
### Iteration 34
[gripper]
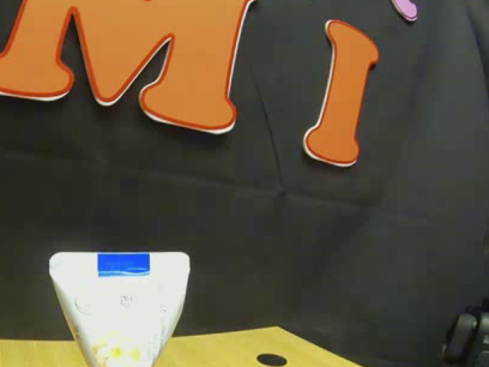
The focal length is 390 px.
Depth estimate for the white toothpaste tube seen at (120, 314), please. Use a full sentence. From the viewpoint of this photo, the white toothpaste tube seen at (120, 314) is 10.5 cm away.

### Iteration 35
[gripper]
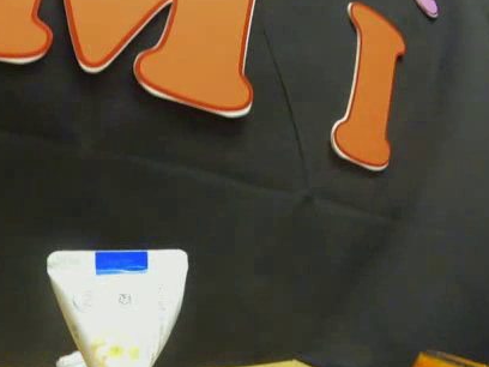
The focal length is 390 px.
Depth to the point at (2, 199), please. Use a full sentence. The point at (2, 199) lies at roughly 34.9 cm from the camera.
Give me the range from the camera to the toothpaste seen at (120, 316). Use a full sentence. The camera is separated from the toothpaste seen at (120, 316) by 10.9 cm.
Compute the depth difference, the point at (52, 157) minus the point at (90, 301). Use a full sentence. The additional distance from the camera to the point at (52, 157), beyond the point at (90, 301), is 26.6 cm.
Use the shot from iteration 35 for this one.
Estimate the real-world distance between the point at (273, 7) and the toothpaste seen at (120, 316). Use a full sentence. As the crow flies, the point at (273, 7) to the toothpaste seen at (120, 316) is 52.5 cm.
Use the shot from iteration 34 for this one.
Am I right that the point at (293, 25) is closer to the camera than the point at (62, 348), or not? no
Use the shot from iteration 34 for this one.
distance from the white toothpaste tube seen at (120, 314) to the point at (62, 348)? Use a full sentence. The distance separating the white toothpaste tube seen at (120, 314) and the point at (62, 348) is roughly 56.0 cm.
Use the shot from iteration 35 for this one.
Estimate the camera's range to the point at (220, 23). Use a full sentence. The depth at the point at (220, 23) is 46.0 cm.
